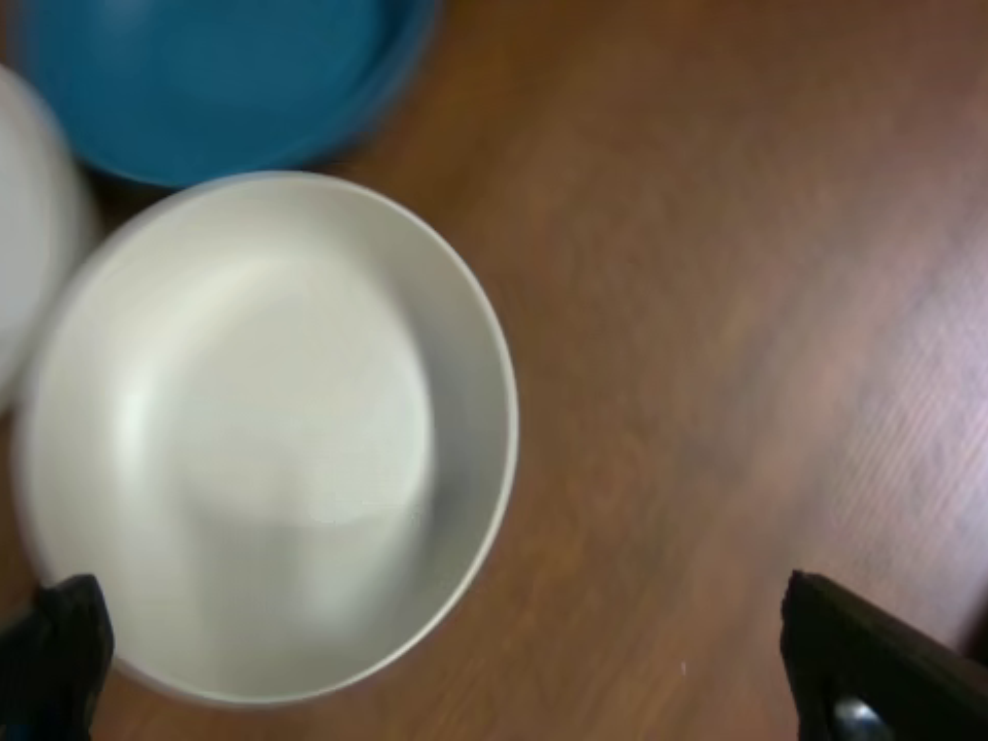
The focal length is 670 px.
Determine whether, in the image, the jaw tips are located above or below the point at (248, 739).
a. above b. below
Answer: a.
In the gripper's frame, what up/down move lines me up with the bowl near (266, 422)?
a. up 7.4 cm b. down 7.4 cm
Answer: b.
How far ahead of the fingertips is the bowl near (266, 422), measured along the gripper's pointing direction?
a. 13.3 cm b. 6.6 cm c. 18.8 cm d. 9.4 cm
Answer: c.
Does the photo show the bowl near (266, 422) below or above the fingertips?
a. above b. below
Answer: a.
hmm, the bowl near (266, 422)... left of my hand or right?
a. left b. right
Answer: a.
